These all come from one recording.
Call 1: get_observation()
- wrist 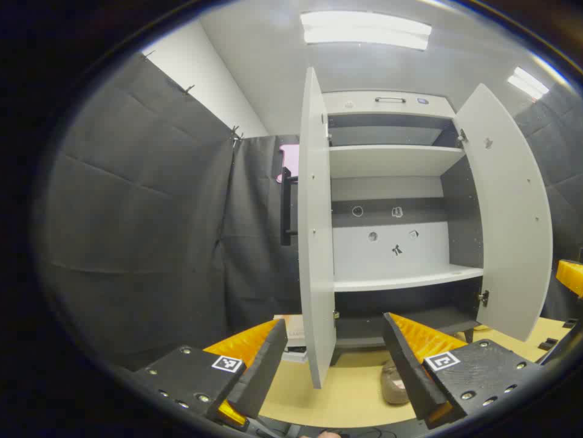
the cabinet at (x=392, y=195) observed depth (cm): 72
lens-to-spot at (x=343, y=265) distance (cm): 75
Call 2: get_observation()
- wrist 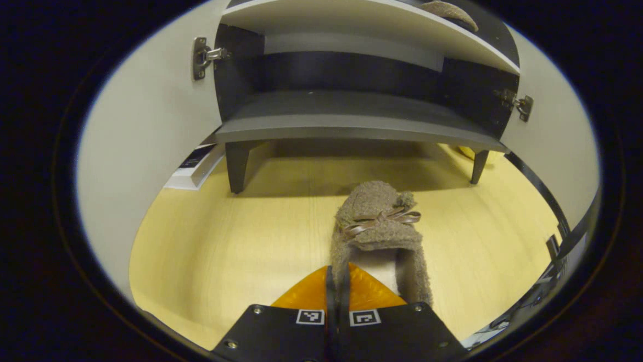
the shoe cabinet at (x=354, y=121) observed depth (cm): 16
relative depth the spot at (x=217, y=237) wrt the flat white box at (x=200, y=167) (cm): -7
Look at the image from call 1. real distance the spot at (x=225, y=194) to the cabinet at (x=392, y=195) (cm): 106
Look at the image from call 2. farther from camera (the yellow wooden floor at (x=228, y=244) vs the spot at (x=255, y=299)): yellow wooden floor at (x=228, y=244)
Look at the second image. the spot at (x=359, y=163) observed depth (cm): 28
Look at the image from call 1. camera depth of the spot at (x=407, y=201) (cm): 69
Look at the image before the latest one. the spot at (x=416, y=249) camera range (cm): 65
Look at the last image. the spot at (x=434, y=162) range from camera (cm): 28
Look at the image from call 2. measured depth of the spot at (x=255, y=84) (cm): 26
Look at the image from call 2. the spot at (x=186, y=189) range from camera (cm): 23
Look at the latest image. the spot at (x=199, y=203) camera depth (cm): 21
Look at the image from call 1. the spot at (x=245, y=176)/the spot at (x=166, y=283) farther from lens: spot at (x=245, y=176)
